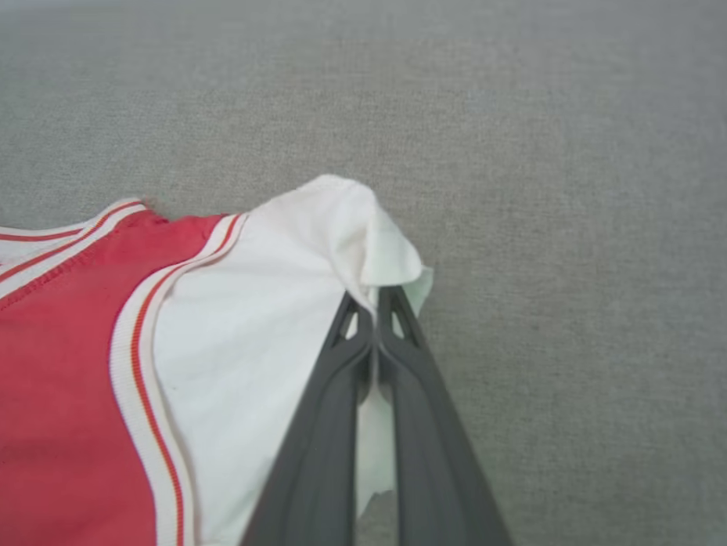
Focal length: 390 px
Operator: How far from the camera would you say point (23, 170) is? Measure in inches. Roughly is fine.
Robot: 10 inches.
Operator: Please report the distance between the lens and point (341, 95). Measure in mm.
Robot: 232 millimeters.
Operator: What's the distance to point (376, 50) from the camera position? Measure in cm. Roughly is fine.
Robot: 25 centimeters.
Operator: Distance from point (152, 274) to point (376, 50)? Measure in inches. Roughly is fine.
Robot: 8 inches.
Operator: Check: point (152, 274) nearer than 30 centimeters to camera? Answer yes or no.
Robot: Yes.
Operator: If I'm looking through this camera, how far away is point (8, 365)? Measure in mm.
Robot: 184 millimeters.
